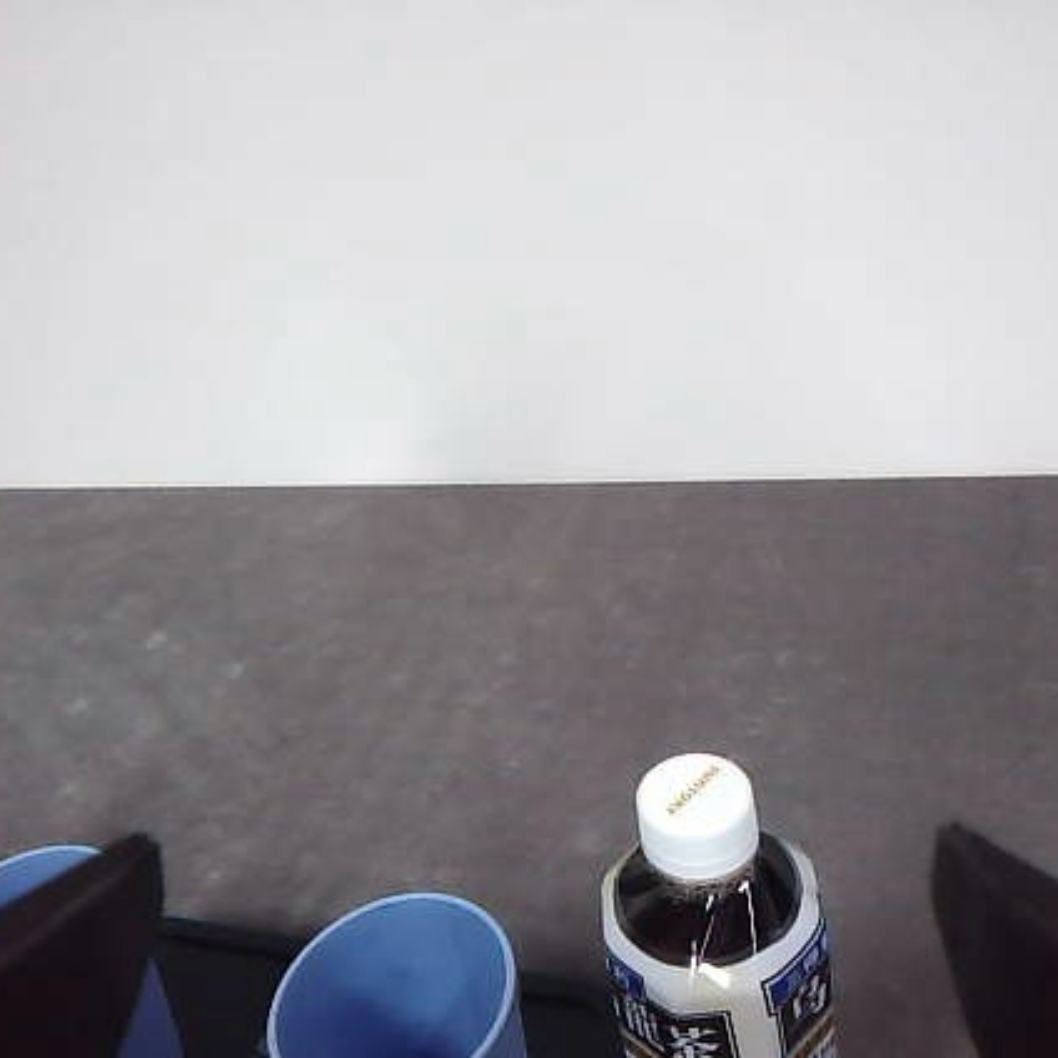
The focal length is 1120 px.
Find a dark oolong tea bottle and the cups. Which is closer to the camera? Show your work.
Dark oolong tea bottle: at (719, 986), depth ~ 28.7 cm
Cups: at (410, 1029), depth ~ 42.4 cm
Depths: 28.7 < 42.4
Closer to the camera: dark oolong tea bottle
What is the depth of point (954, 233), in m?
0.663
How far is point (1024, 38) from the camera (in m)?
0.597
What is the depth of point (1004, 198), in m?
0.645
